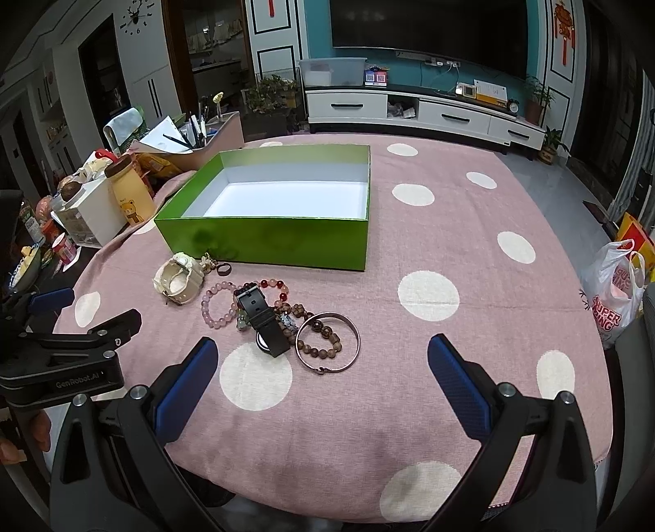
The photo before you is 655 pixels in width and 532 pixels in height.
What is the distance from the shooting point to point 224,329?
24.9 centimetres

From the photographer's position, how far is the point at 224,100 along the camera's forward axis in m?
2.819

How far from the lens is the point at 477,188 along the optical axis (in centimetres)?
40.3

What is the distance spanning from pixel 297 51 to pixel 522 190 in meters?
2.035

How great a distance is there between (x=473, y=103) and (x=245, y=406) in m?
2.118

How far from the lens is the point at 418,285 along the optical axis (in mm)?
269

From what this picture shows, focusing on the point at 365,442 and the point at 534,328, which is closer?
the point at 365,442

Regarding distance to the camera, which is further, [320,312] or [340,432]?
[320,312]

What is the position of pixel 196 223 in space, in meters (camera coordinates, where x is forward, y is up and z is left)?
(0.267, 0.050, 0.150)

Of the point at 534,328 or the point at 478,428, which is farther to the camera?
the point at 534,328

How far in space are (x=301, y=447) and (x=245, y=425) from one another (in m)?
0.052

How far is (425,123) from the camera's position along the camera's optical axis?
5.133ft

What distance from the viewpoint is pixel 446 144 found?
0.550 m

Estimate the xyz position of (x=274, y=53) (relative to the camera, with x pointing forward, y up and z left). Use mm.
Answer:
(1515, 1776, 417)

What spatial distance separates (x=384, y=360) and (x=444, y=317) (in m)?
0.082

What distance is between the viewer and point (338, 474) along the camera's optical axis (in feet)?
0.489

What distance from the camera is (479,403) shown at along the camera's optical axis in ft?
0.199

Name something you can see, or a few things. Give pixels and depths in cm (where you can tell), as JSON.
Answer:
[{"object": "dark ring", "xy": [223, 269]}, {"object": "pink dotted tablecloth", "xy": [450, 254], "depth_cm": 29.7}, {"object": "black watch", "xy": [262, 319], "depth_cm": 19.3}, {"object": "thin metal bangle", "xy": [348, 348]}, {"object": "white plastic bag", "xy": [614, 295]}, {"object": "cream watch", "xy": [178, 278], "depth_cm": 30.2}]
